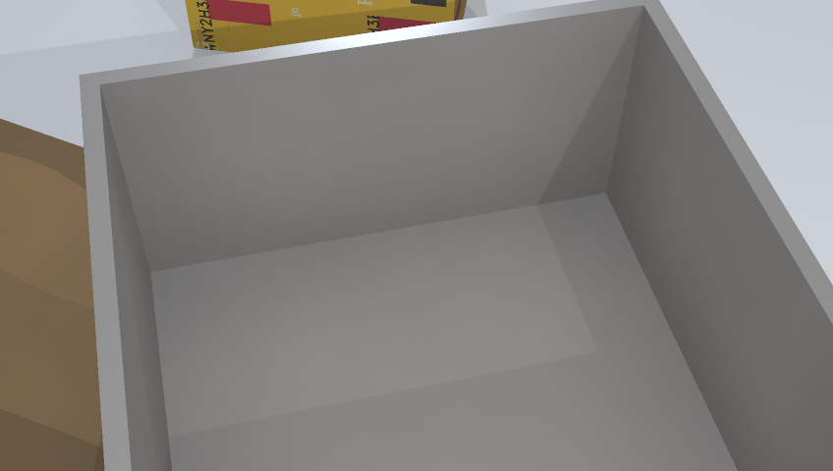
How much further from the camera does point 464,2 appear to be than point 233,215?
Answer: 0.083 m
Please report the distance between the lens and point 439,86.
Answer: 0.289 m
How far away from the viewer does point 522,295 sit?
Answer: 0.311 m
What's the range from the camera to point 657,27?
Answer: 0.278 m
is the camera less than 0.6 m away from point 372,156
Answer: Yes
